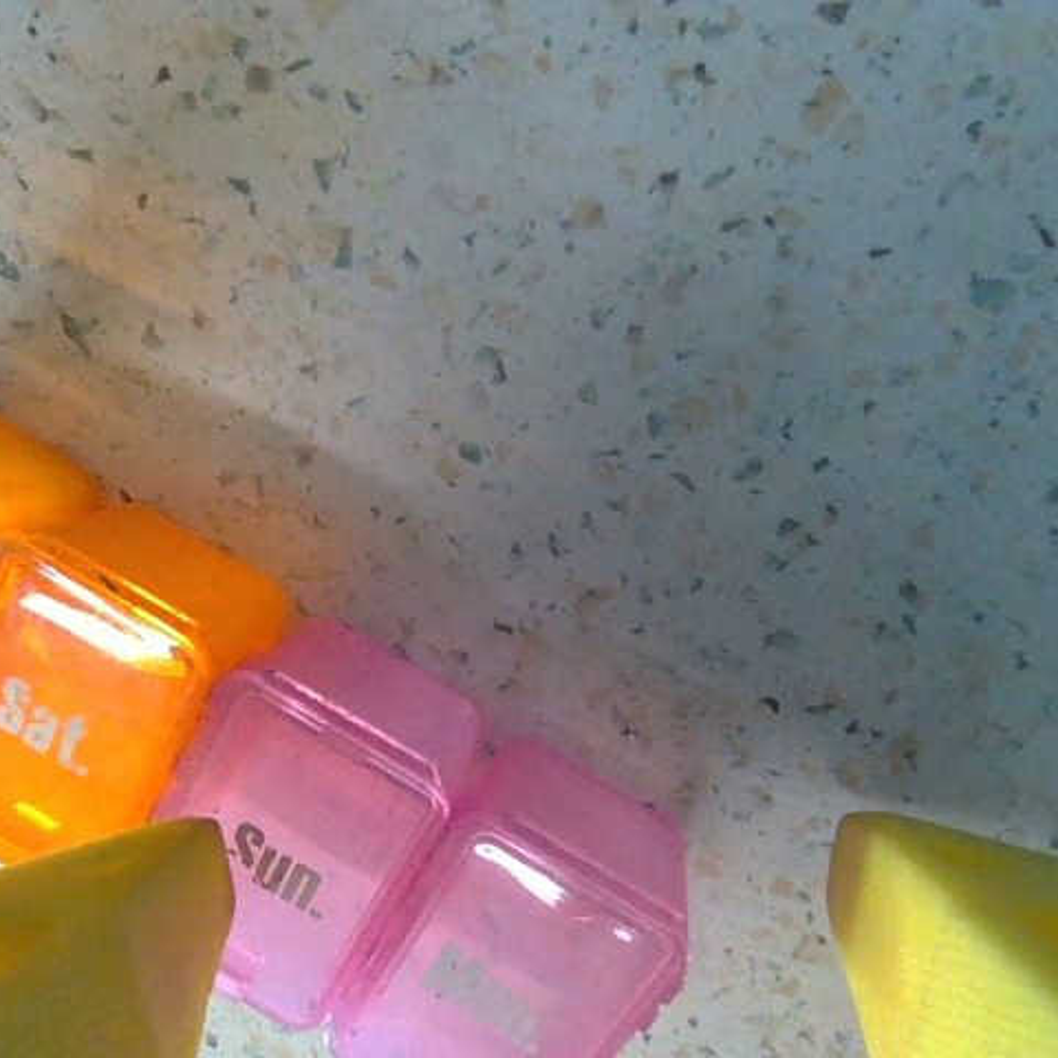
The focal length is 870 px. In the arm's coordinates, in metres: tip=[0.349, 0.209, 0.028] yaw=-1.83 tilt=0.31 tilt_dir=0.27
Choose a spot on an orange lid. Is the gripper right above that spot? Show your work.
Orange lid: at (60, 708)
Where the gripper would land: (527, 858)
Offset right in the picture ~ -0.052 m
Offset up in the picture ~ 0.015 m
Picture right, in the arm's axes = (cos(yaw), sin(yaw)) = (cos(-1.83), sin(-1.83)) = (-0.256, -0.967)
Picture up, in the arm's axes = (-sin(yaw), cos(yaw)) = (0.967, -0.256)
Move = offset right * picture right + offset up * picture up = -0.052 * (-0.256, -0.967) + 0.015 * (0.967, -0.256) = (0.028, 0.046) m
Goal = tip + move = (0.349, 0.209) + (0.028, 0.046) = (0.377, 0.255) m
Distance to move = sqrt(0.028**2 + 0.046**2) = 0.054 m
Lined up (within 0.02 m)? 0.054 >= 0.02, so no
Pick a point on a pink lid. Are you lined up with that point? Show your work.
Pink lid: at (318, 821)
Where the gripper would land: (527, 858)
Offset right in the picture ~ -0.022 m
Offset up in the picture ~ 0.005 m
Picture right, in the arm's axes = (cos(yaw), sin(yaw)) = (cos(-1.83), sin(-1.83)) = (-0.256, -0.967)
Picture up, in the arm's axes = (-sin(yaw), cos(yaw)) = (0.967, -0.256)
Move = offset right * picture right + offset up * picture up = -0.022 * (-0.256, -0.967) + 0.005 * (0.967, -0.256) = (0.010, 0.020) m
Goal = tip + move = (0.349, 0.209) + (0.010, 0.020) = (0.359, 0.229) m
Distance to move = sqrt(0.010**2 + 0.020**2) = 0.022 m
Lined up (within 0.02 m)? 0.022 >= 0.02, so no
